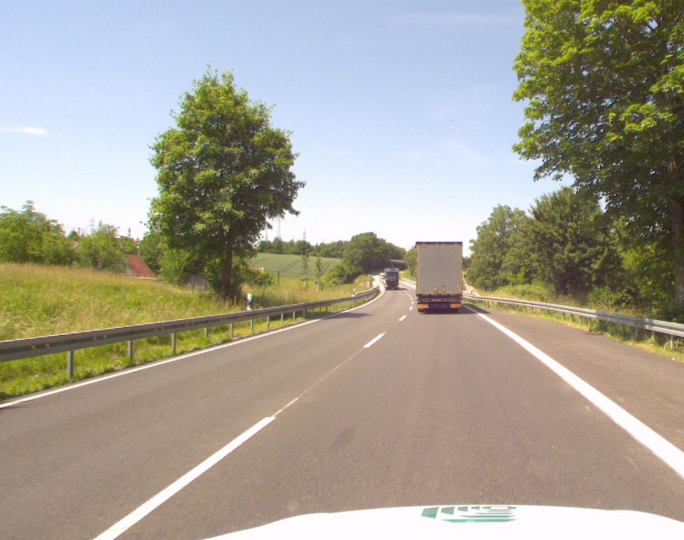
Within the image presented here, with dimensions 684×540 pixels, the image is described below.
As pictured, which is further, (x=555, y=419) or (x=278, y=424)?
(x=278, y=424)

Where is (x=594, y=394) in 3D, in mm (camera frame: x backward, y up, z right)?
(-7195, -1619, 3320)

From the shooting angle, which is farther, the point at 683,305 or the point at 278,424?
the point at 683,305

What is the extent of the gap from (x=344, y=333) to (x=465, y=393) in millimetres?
10250

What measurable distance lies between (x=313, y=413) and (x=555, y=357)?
5909mm

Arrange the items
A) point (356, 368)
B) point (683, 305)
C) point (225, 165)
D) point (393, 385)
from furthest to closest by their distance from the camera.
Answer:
point (225, 165)
point (683, 305)
point (356, 368)
point (393, 385)

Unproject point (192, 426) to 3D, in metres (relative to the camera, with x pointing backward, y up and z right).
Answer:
(-6.55, -1.62, -1.48)

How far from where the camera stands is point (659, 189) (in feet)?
47.6

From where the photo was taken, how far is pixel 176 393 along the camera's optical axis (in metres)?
8.76

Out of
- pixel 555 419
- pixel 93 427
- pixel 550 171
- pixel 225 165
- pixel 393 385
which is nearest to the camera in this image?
pixel 555 419

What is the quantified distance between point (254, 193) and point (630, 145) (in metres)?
18.6

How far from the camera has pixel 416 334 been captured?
16.9 meters

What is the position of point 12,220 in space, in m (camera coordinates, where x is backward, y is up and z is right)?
(-58.90, 4.23, -27.99)

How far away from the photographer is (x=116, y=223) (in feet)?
255

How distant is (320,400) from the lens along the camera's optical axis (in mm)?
7708

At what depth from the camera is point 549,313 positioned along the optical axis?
27.8m

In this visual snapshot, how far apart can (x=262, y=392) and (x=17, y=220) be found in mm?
57151

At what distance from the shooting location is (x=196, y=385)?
31.0 ft

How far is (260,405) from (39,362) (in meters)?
7.49

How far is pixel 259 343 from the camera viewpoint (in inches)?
622

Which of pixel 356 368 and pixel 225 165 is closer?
pixel 356 368

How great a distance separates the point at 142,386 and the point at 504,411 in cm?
579

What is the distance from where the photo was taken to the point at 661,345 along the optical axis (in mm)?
14100
